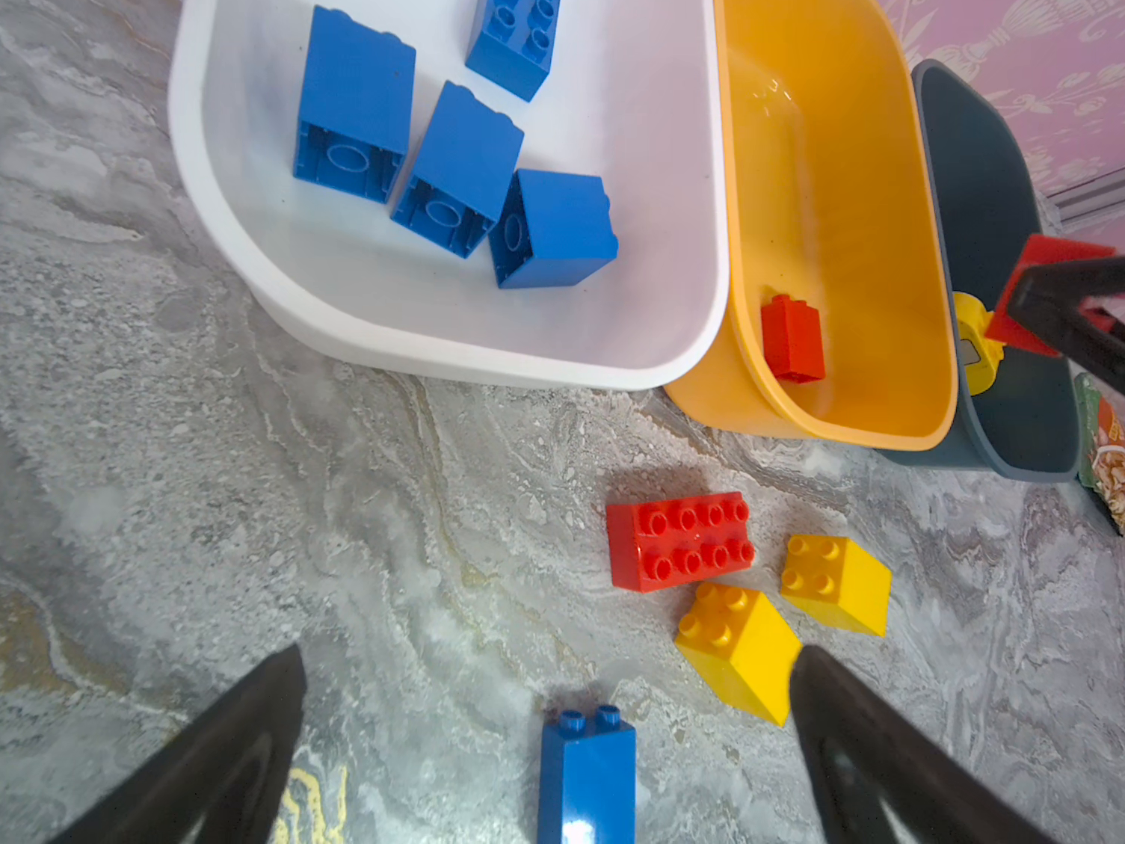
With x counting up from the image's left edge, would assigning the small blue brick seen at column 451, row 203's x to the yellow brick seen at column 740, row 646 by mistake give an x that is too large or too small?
Too small
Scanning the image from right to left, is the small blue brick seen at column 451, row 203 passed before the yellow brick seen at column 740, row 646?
No
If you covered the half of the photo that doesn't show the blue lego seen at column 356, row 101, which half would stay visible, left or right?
Left
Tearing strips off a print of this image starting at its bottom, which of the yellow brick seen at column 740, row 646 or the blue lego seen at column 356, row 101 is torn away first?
The yellow brick
